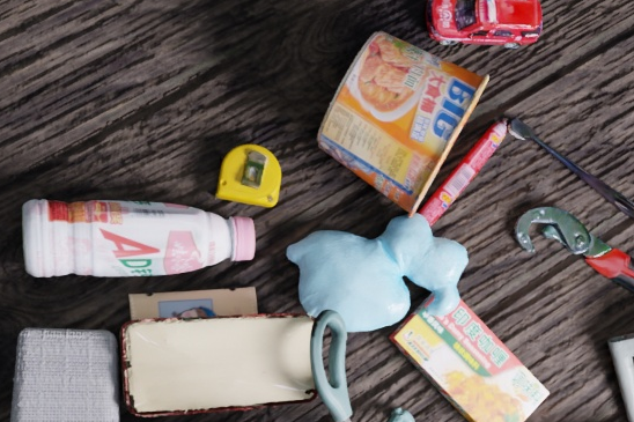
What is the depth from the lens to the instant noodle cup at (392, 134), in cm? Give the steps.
Edge pixels: (433, 54), (361, 179)
Physical size across the view ≈ 13.4 cm
Apparent size = √((433 - 361)² + (179 - 54)²) = 144 px
Focal length ≈ 1060 px
Depth = focal length · physical size / apparent size = 1060 · 13.4 / 144 = 98.6 cm
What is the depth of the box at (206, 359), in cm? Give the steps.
Edge pixels: (121, 369), (311, 360)
Physical size across the view ≈ 16.9 cm
Apparent size = √((311 - 121)² + (369 - 360)²) = 190 px
Depth = focal length · physical size / apparent size = 1060 · 16.9 / 190 = 94.3 cm
